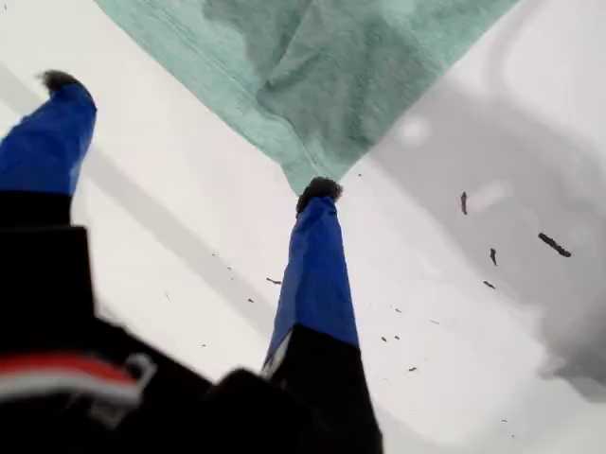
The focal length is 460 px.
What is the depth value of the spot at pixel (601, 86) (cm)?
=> 16.7 centimeters
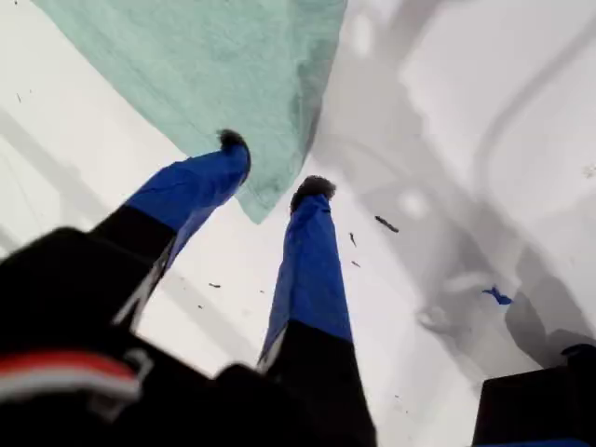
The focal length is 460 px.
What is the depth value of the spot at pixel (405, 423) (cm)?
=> 31.3 centimeters
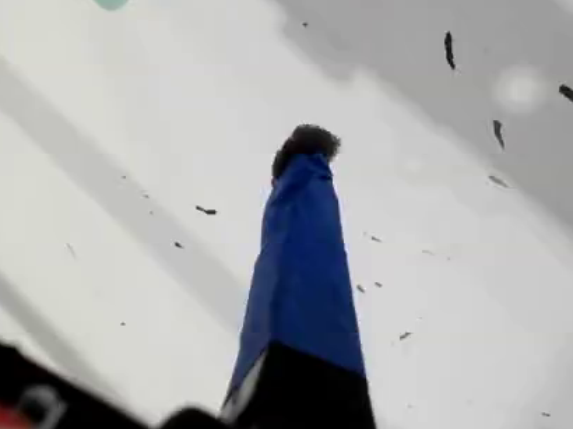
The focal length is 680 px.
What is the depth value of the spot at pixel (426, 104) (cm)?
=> 21.6 centimeters
